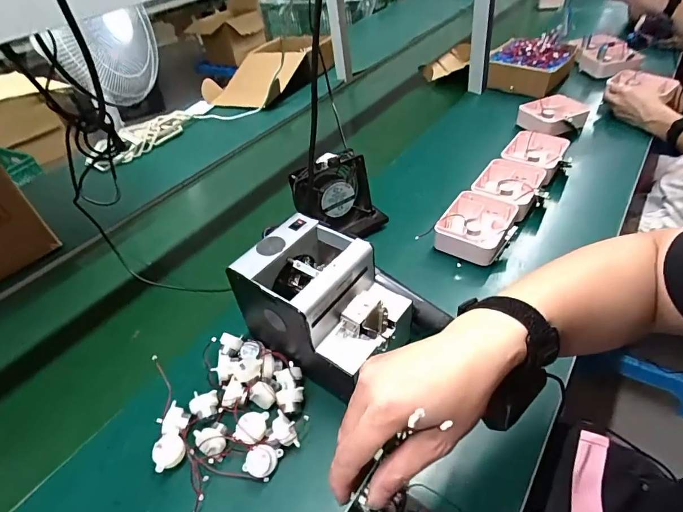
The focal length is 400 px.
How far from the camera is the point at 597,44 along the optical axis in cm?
107.8

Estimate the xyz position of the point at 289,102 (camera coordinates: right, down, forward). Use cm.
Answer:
(-15.4, -46.0, 120.0)

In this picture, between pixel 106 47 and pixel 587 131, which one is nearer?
pixel 587 131

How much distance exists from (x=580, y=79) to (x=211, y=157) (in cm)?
100.9

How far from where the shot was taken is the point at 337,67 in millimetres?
1259

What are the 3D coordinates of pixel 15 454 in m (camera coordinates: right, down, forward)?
(-0.461, 0.282, 0.569)

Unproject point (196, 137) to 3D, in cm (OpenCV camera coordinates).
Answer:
(-41.7, -33.9, 115.2)

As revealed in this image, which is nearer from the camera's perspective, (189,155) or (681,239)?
(681,239)

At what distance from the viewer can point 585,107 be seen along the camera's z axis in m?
0.924

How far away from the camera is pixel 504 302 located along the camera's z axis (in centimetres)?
31.3

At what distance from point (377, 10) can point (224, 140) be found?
4.171ft

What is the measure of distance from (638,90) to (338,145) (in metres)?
0.664

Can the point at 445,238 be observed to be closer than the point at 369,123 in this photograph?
Yes

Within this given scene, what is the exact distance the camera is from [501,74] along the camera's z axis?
39.52 inches

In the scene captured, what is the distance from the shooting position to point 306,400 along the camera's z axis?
483 millimetres

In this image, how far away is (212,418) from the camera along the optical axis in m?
0.467

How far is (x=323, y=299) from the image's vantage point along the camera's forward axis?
0.426 meters

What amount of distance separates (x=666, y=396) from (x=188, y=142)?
146.8 cm

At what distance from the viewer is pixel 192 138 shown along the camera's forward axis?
3.780 feet

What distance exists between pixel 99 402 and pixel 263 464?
0.366 metres

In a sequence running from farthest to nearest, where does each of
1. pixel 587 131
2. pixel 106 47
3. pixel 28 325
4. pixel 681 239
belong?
1. pixel 106 47
2. pixel 587 131
3. pixel 28 325
4. pixel 681 239

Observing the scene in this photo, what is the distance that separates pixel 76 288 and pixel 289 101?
76.4cm

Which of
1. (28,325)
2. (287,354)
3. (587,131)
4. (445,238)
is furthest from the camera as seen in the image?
(587,131)
